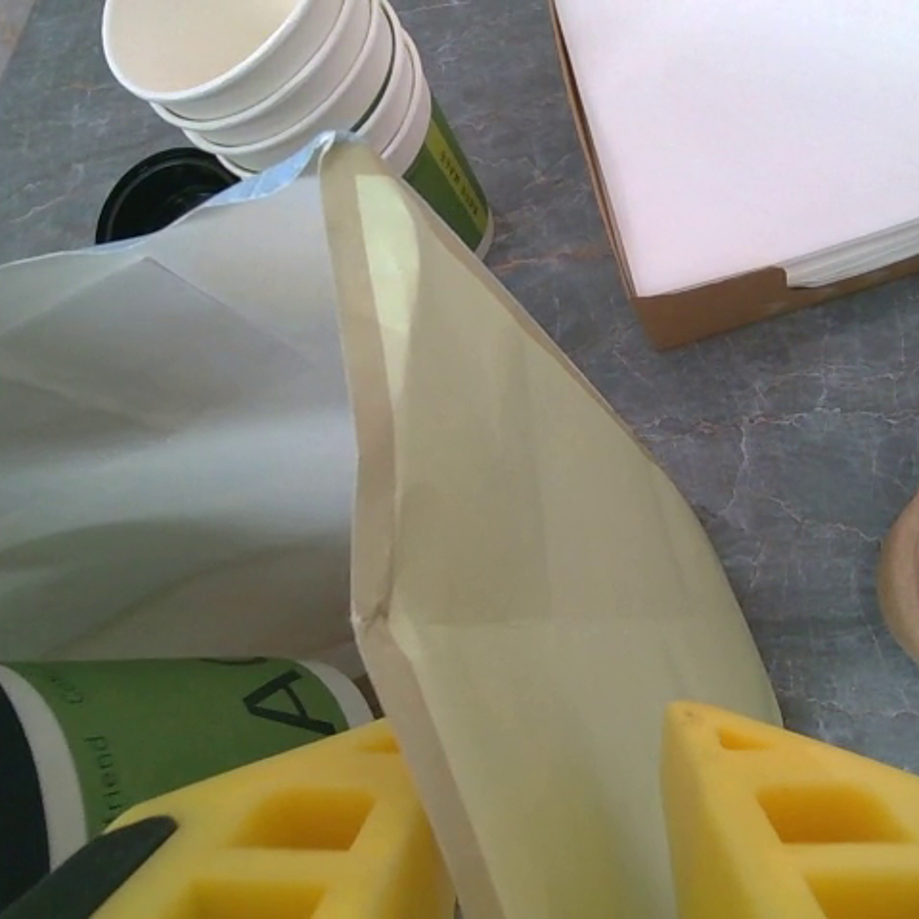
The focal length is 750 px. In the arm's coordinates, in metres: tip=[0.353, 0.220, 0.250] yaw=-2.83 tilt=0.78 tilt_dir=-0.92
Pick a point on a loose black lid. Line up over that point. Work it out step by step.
Loose black lid: pixel (152, 192)
Going straight down, the gripper lands at: (564, 734)
Error right in the image ≈ -0.276 m
Error up in the image ≈ 0.244 m
Image right, in the arm's axes = (cos(yaw), sin(yaw)) = (cos(-2.83), sin(-2.83)) = (-0.952, -0.307)
Image up, in the arm's axes = (-sin(yaw), cos(yaw)) = (0.307, -0.952)
Move = error right × image right + error up × image up = -0.276 × (-0.952, -0.307) + 0.244 × (0.307, -0.952) = (0.338, -0.148) m
Goal = tip + move = (0.353, 0.220) + (0.338, -0.148) = (0.691, 0.072) m
Distance to move = √(0.338² + (-0.148)²) = 0.369 m
Lined up already (within 0.02 m)? 0.369 ≥ 0.02, so no
